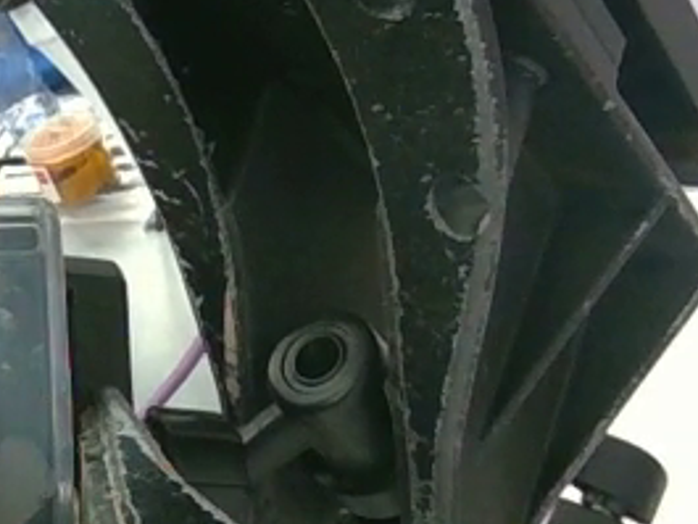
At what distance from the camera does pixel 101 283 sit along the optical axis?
0.569 ft

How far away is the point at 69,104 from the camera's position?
105.8cm

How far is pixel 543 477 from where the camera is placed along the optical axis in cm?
20.4

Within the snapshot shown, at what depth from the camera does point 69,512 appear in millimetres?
115

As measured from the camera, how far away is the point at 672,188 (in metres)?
0.189

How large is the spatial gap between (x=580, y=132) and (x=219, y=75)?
5.3 cm

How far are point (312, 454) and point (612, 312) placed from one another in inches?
2.15

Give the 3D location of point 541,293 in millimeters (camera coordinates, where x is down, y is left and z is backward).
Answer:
(5, -28, -191)

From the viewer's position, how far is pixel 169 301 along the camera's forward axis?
806mm

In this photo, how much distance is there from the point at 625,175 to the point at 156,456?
0.098 metres

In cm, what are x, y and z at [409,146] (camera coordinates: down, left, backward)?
(-1.5, -0.7, -15.9)

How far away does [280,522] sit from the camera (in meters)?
0.196

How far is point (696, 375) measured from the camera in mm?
643

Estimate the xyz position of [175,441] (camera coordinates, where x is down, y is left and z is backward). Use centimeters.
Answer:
(3.0, 2.9, -18.9)

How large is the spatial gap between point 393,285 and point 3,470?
0.235 feet

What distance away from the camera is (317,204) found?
199 mm

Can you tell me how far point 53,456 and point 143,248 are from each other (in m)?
0.759

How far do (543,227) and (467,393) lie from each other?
3.2cm
